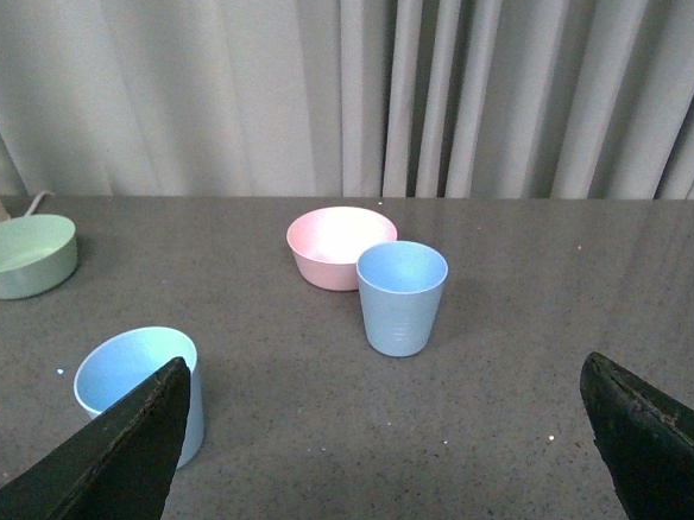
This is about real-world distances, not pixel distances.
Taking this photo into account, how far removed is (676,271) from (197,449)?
0.539m

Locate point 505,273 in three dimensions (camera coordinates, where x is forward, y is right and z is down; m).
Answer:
(0.536, 0.180, 0.015)

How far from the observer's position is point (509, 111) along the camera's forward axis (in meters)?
0.642

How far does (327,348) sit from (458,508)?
17.7 cm

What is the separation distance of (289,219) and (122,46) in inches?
11.91

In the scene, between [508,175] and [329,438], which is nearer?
[329,438]

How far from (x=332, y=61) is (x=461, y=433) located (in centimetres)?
46.3

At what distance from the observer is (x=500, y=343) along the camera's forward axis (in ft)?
1.444

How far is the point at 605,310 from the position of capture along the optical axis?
480mm

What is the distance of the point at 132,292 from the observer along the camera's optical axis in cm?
51.3

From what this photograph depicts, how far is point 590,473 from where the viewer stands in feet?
1.077

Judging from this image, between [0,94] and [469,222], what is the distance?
671mm

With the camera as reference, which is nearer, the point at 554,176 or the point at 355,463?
the point at 355,463

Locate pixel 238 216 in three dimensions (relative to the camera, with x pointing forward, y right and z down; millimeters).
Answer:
(664, -153, -61)

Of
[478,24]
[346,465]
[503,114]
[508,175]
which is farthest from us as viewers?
[508,175]

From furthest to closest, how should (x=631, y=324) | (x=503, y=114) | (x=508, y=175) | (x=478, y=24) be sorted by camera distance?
1. (x=508, y=175)
2. (x=503, y=114)
3. (x=478, y=24)
4. (x=631, y=324)

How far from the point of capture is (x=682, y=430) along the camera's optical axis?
0.074m

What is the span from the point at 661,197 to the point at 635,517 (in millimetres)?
746

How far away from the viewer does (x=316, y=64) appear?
59.9 centimetres

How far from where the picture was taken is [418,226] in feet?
2.085

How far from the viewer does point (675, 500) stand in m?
0.075

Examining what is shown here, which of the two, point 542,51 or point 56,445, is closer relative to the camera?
point 56,445

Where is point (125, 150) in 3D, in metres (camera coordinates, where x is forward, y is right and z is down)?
(0.690, -0.325, -0.161)
